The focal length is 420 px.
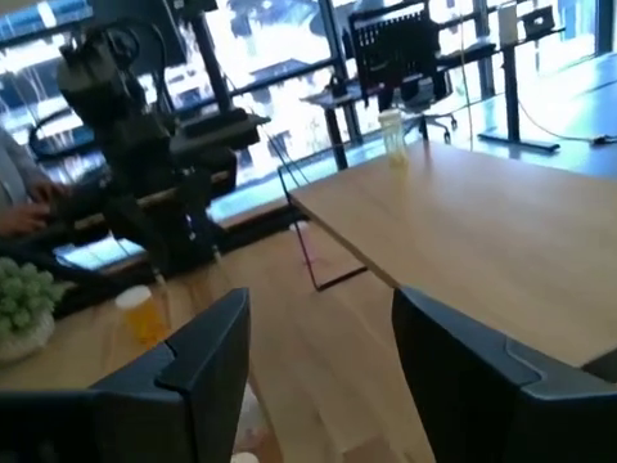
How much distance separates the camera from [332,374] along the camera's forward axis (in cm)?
42.4

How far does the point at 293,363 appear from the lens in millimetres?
453

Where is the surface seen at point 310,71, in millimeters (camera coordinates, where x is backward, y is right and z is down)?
(-3667, 15, -1412)

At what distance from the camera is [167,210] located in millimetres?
439

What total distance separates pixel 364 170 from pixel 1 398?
0.49m

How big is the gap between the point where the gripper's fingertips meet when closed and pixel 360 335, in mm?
374

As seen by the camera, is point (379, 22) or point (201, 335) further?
point (379, 22)

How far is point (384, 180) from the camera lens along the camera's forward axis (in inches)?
18.18

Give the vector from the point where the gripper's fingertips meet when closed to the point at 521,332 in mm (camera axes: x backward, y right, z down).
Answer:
(-108, 104, 33)

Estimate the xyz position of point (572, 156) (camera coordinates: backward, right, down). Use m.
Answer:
(-2.726, 1.692, -0.483)

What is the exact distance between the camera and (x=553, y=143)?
294.0cm

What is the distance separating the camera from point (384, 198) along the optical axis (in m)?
0.41

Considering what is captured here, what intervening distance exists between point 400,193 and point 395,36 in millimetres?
2430

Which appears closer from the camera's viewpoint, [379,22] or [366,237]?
[366,237]

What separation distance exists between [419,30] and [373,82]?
0.41 m

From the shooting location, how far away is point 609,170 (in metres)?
2.43

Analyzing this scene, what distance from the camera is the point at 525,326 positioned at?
22.0cm

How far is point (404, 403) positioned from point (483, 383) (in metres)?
0.34

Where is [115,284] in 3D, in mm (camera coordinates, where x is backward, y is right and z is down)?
(-703, -335, 92)

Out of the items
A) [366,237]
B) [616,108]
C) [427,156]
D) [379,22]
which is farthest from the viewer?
[616,108]

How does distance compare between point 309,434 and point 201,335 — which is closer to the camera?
point 201,335

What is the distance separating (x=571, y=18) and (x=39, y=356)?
493.5 centimetres

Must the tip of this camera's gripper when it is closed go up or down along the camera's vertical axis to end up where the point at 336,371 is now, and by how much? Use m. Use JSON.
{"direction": "down", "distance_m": 0.125}

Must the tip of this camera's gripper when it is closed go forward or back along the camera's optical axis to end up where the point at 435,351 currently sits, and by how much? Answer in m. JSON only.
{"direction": "back", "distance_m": 0.026}

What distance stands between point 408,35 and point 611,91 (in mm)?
2183

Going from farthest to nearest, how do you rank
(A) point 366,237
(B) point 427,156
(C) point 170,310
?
(C) point 170,310
(B) point 427,156
(A) point 366,237

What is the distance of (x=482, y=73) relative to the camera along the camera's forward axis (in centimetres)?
359.2
